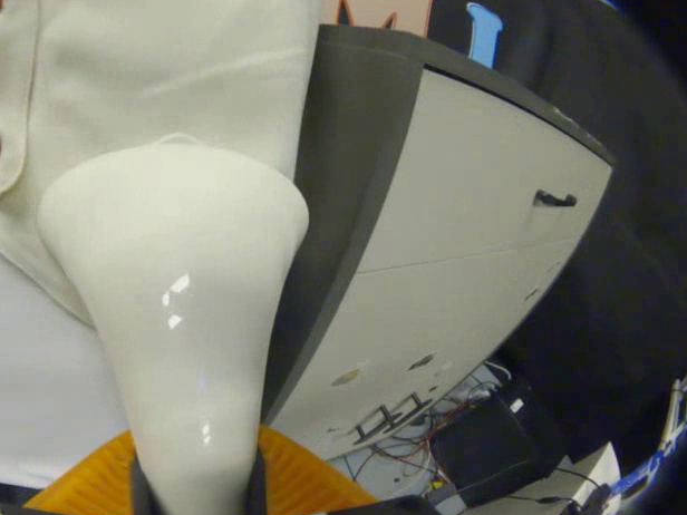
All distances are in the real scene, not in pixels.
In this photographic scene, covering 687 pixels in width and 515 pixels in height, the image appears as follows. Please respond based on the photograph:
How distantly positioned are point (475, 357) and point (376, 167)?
0.507 metres

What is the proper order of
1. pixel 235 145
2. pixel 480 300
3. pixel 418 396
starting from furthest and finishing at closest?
pixel 418 396
pixel 480 300
pixel 235 145

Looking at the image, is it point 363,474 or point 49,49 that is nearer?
point 49,49

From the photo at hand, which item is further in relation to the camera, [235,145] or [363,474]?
[363,474]

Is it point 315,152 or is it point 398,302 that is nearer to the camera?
point 315,152

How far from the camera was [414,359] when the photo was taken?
0.384 meters

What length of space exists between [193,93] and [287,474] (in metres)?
0.159

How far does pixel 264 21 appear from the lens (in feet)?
0.375

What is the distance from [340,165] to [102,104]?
0.116 meters

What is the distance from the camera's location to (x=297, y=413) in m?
0.341

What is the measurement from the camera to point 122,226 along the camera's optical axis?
0.100 meters

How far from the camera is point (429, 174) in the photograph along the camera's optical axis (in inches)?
7.09

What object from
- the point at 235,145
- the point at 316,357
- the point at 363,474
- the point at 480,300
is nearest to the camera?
the point at 235,145

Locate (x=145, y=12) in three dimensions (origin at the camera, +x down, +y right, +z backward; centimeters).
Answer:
(-10.5, -5.7, -8.6)

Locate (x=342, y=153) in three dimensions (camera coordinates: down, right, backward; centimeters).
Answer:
(-5.9, 0.3, -17.5)

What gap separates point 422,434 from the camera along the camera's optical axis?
1.042 m

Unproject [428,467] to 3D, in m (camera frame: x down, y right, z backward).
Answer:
(0.728, 0.351, -0.942)

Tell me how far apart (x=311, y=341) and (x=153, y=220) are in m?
0.166

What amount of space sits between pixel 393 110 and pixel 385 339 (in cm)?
21.4

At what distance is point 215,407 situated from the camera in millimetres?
96

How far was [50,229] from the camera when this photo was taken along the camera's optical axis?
0.100 m

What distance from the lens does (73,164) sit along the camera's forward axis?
0.101m
